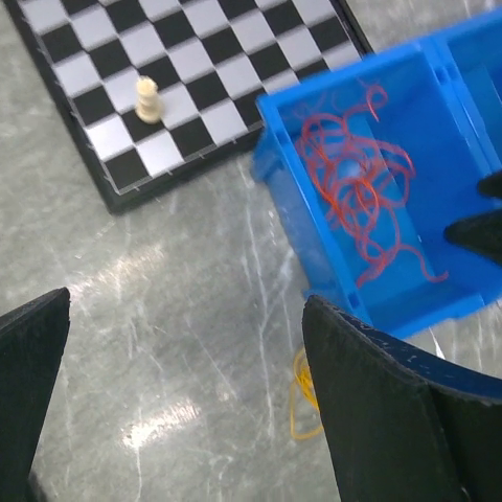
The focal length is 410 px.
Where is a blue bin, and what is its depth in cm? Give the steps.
Location: (434, 117)
Endpoints: (382, 53), (475, 310)
Apparent size = √((475 − 382)² + (310 − 53)²) = 273 px
Physical size ≈ 24.1 cm
Depth = focal length × physical size ÷ apparent size = 410 × 24.1 ÷ 273 = 36.2 cm
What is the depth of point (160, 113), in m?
0.396
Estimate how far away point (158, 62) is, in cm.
40.5
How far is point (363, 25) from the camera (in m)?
0.444
